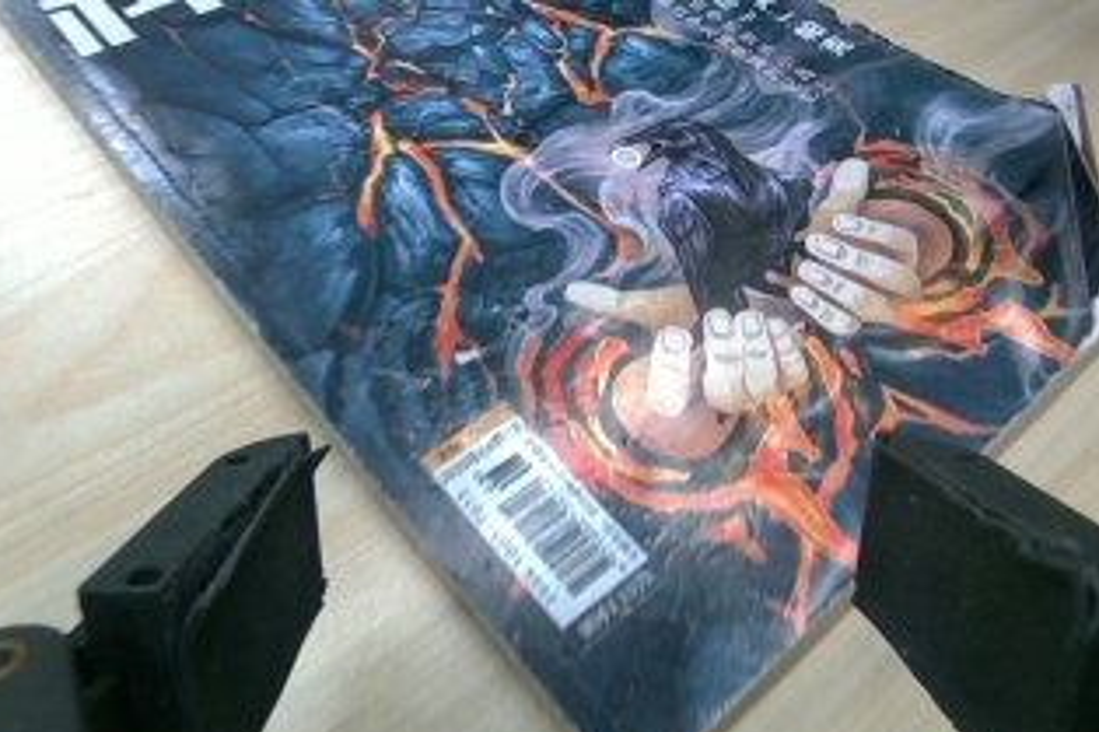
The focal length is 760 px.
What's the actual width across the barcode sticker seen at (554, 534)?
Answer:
1.8 cm
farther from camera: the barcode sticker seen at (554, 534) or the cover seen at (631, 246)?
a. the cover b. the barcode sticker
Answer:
a. the cover
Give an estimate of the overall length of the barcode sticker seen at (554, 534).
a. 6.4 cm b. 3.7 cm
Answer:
b. 3.7 cm
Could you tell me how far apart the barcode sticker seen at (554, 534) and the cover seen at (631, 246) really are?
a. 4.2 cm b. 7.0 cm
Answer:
b. 7.0 cm
